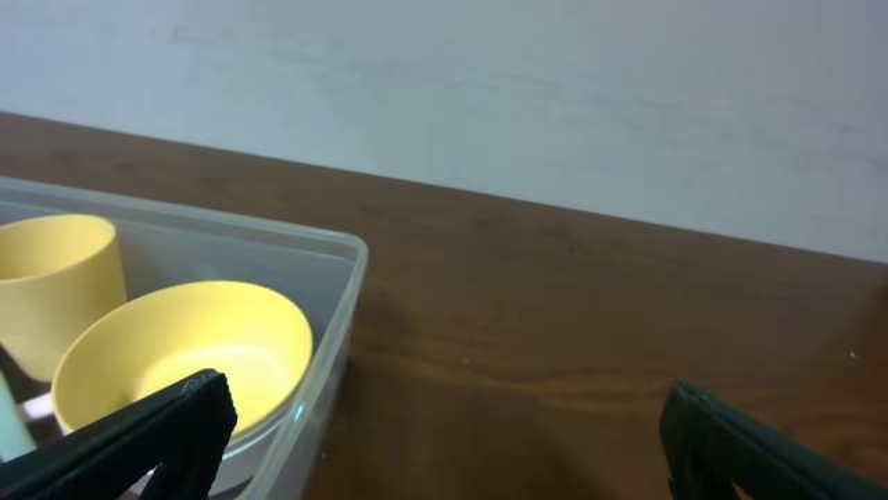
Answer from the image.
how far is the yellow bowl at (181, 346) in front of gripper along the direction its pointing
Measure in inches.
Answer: That'd be 6.1 inches.
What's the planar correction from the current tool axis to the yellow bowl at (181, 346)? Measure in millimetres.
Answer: You'd move 161 millimetres left and 99 millimetres down.
